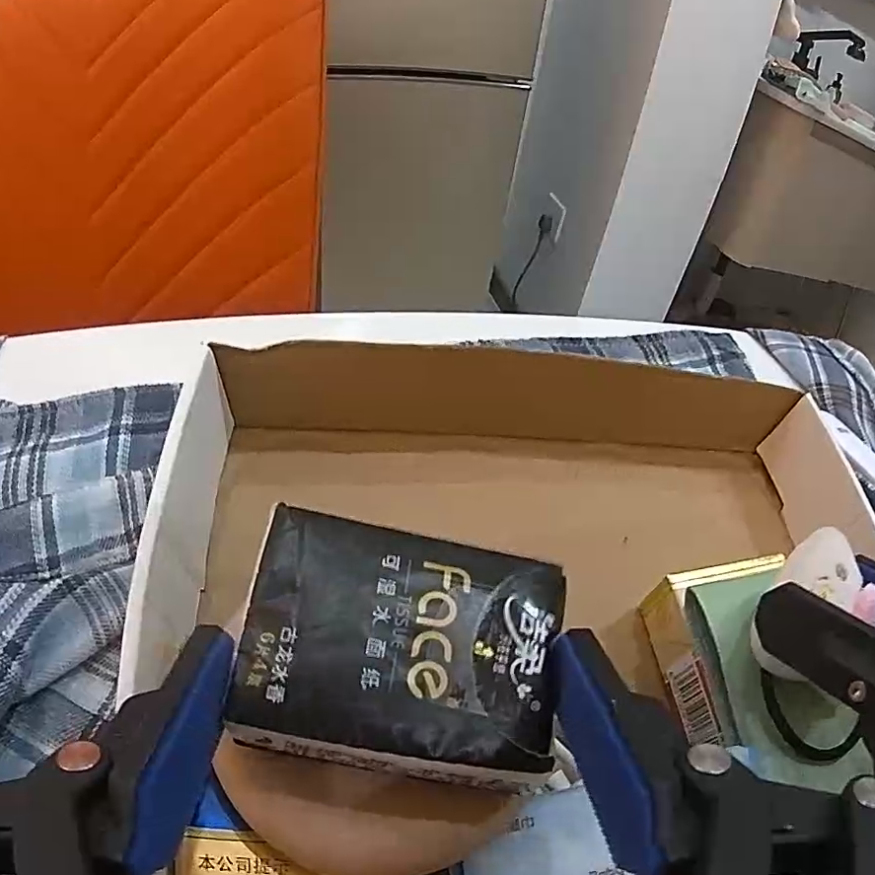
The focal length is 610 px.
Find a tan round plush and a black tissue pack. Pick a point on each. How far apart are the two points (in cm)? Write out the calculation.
Tan round plush: pixel (349, 825), depth ≈ 10.9 cm
Black tissue pack: pixel (388, 647), depth ≈ 10.8 cm
Offset in the image plane ≈ 4.1 cm
Depth offset = 10.9 - 10.8 = 0.1 cm
Straight-line distance = √(offset in the image plane² + depth offset²) = √(4.1² + 0.1²) = 4.1 cm
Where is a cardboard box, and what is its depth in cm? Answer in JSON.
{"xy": [618, 473], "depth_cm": 22.1}
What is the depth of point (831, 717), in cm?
13.3
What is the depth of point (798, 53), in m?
1.010
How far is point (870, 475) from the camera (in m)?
0.223
